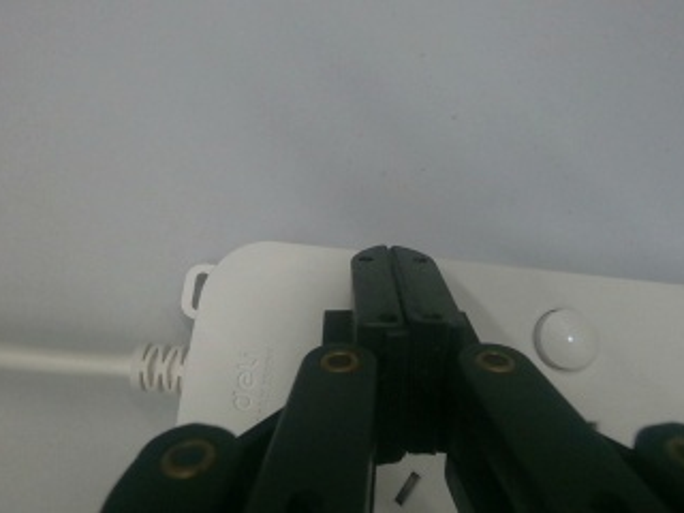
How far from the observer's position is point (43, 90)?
0.508 ft

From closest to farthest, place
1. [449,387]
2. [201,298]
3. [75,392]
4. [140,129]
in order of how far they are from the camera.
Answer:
[449,387]
[201,298]
[75,392]
[140,129]

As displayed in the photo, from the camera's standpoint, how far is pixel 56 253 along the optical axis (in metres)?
0.142

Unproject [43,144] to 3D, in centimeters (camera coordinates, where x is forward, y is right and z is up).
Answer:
(15.0, -9.8, 3.7)

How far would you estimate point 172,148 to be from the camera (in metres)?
0.152

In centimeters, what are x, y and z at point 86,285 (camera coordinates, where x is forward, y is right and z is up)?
(14.0, -7.8, -0.9)

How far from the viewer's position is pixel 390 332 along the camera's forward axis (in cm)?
7.1

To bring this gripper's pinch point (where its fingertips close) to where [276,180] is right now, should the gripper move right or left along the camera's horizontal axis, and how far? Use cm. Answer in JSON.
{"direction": "left", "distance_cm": 2.9}

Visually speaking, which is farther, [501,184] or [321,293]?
[501,184]

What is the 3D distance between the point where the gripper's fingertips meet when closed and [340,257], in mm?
10

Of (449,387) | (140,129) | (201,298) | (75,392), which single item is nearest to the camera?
(449,387)

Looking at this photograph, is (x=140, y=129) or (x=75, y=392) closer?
(x=75, y=392)

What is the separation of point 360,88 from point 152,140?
0.072 metres

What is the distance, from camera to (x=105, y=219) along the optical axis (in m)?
0.145

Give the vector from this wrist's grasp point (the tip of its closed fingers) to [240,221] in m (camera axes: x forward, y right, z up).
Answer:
(0.034, -0.040, 0.018)

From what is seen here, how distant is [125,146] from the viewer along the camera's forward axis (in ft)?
0.496

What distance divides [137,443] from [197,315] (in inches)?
1.98

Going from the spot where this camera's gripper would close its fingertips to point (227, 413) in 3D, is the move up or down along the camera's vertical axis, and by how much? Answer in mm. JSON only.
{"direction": "down", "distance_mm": 29}

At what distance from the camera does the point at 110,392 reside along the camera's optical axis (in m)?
0.133

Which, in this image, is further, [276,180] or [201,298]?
[276,180]

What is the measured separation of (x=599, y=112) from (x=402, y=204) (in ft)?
0.260

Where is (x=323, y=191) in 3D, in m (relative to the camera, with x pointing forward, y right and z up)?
(0.151, -0.006, 0.021)

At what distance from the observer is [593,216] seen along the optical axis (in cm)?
15.3

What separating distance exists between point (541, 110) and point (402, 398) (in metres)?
0.131

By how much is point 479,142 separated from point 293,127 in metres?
0.063

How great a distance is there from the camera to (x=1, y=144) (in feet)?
0.490

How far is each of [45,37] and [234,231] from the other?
99 millimetres
